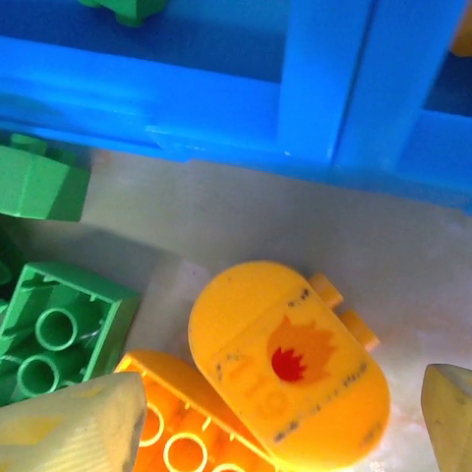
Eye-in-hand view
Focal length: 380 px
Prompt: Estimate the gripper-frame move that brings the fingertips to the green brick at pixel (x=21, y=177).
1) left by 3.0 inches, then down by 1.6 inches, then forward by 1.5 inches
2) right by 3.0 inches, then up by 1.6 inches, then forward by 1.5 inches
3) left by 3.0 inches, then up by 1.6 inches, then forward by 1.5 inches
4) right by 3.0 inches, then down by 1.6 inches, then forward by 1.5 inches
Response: 3

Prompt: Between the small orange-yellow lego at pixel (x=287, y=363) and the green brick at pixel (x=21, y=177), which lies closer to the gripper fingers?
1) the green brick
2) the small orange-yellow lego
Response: 2

